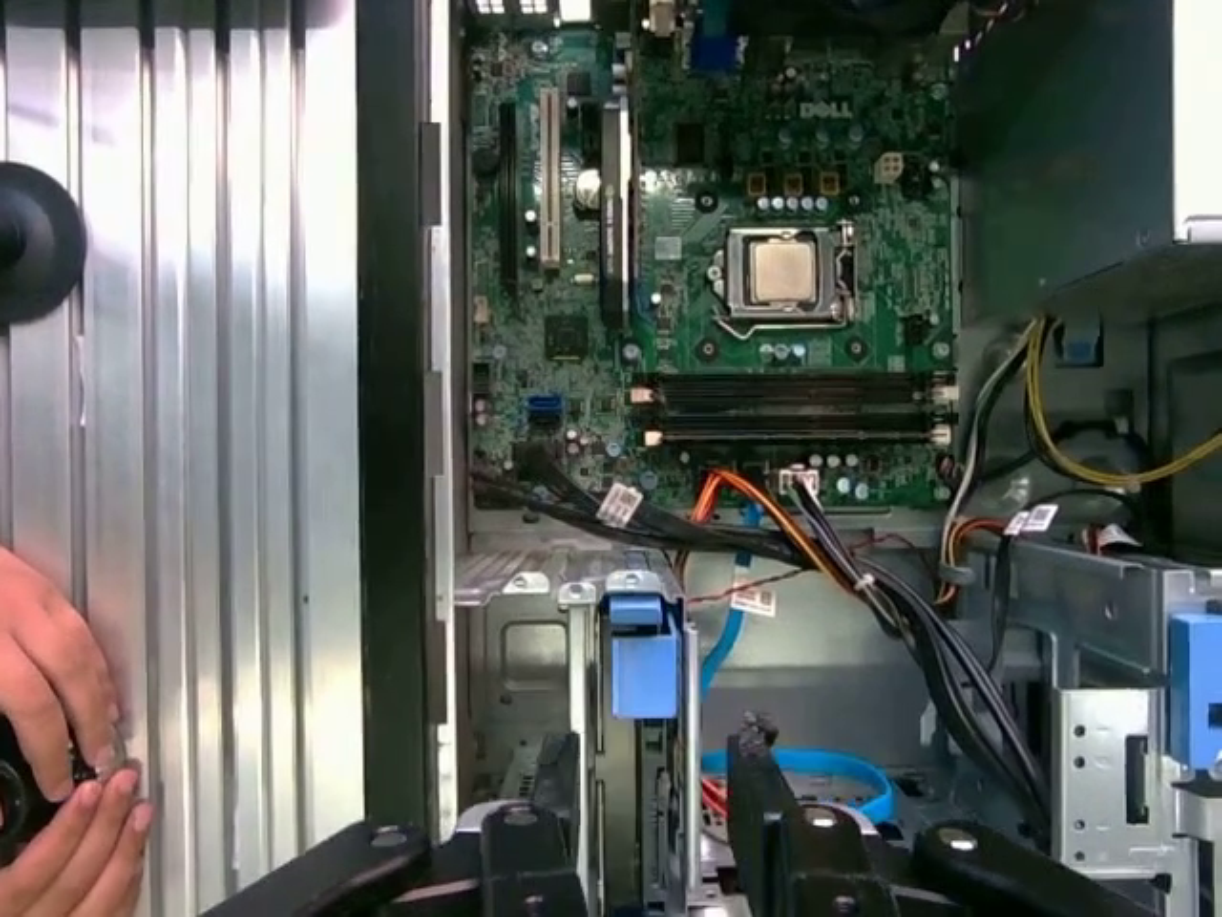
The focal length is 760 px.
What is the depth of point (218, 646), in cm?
40.1
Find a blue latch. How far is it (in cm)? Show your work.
Pixel: (1194, 648)
Edge pixels: (1195, 614), (1195, 768)
Size in the image = 768 - 614 = 154 px
Actual size ≈ 4.7 cm
Distance from the camera = focal length * actual size / size in the image = 760 * 4.7 / 154 = 23.2 cm
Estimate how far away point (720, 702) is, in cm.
40.0
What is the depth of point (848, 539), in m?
0.389
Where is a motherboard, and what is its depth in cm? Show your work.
Pixel: (715, 262)
Edge pixels: (470, 264), (955, 273)
Size in the image = sqrt((955 - 470)^2 + (273 - 264)^2) = 485 px
Actual size ≈ 24.5 cm
Distance from the camera = focal length * actual size / size in the image = 760 * 24.5 / 485 = 38.4 cm
